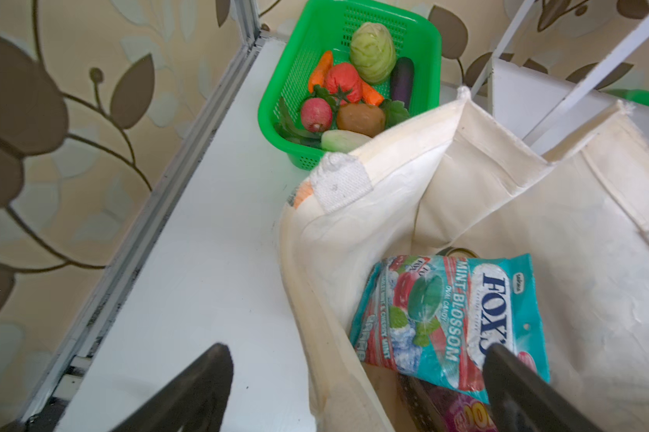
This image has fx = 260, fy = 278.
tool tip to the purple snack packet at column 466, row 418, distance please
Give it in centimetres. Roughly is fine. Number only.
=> 17
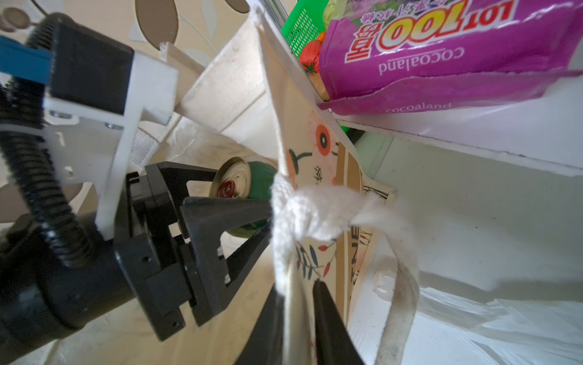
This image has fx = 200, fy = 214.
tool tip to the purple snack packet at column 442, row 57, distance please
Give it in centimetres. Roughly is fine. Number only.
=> 14
